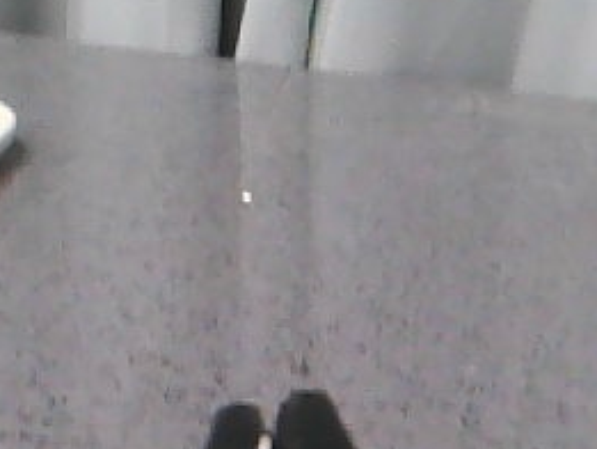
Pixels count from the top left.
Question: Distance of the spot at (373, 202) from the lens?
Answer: 18.0 in

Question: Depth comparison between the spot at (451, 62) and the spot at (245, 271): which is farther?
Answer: the spot at (451, 62)

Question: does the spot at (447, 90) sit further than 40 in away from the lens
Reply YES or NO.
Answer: NO

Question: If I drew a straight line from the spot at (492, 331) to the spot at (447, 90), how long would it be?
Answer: 10.9 in

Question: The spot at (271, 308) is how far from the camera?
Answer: 14.4 in

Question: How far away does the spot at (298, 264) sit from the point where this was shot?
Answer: 15.7 in

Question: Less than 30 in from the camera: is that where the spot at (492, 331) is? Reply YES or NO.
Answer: YES

